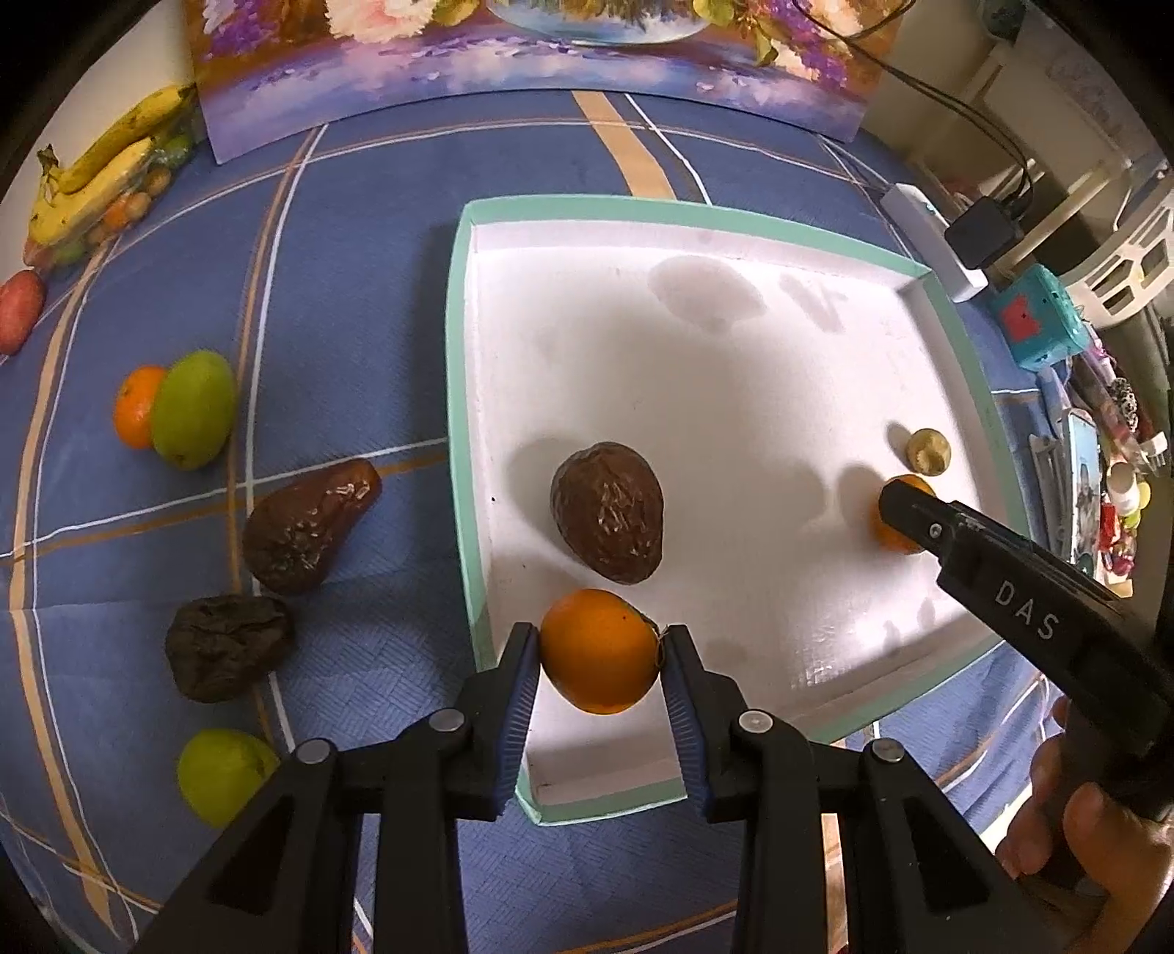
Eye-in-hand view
**is the dark wrinkled avocado @ column 605, row 492 over 2.1 centimetres wide**
Yes.

**how wide the orange fruit @ column 596, row 647 is in cm? Just the number.**
3.3

**Of the dark wrinkled avocado @ column 605, row 492 and the orange fruit @ column 596, row 647, which is a longer way from the camera?**
dark wrinkled avocado

